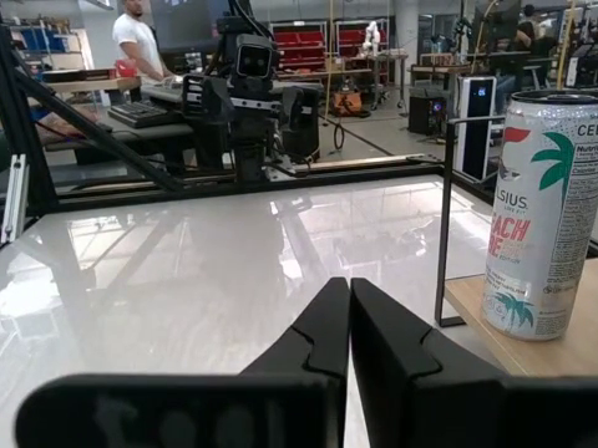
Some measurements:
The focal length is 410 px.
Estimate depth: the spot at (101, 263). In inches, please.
19.1 inches
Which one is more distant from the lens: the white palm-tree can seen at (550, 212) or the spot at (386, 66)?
the spot at (386, 66)
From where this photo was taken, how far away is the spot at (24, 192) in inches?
25.4 inches
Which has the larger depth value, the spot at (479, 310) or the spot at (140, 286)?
the spot at (140, 286)
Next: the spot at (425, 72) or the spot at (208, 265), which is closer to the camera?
the spot at (208, 265)
